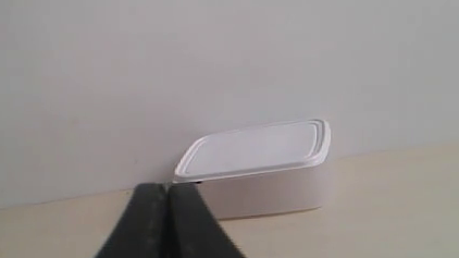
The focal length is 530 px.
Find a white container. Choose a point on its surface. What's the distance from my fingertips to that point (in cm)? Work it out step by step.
Where the fingertips would meet: at (168, 223), depth ≈ 12.0 cm
White container: at (258, 170), depth ≈ 63.0 cm
Forward = object depth - fingertip depth = 63.0 - 12.0 = 51.0 cm
Right of the fingertips ≈ 11.2 cm
Down from the fingertips ≈ 8.1 cm
Straight-line distance = sqrt(forward^2 + right^2 + down^2) = sqrt(51.0^2 + 11.2^2 + 8.1^2) = 52.8 cm
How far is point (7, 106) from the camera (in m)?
0.87
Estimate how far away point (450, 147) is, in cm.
68.4
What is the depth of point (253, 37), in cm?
73.4
